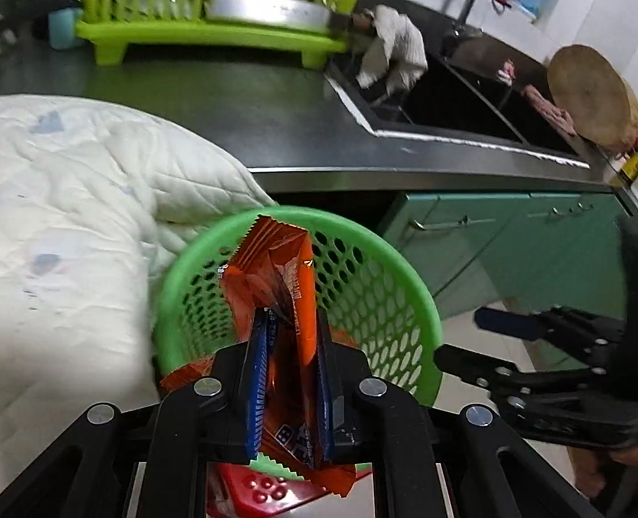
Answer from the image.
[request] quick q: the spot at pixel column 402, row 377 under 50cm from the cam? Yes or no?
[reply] yes
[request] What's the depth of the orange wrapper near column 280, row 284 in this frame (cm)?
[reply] 12
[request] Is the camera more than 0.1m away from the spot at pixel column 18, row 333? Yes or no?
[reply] yes
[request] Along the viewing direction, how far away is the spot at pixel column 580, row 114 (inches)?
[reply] 35
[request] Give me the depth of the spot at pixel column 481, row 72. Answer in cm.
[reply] 84
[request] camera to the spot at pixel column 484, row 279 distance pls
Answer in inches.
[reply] 37
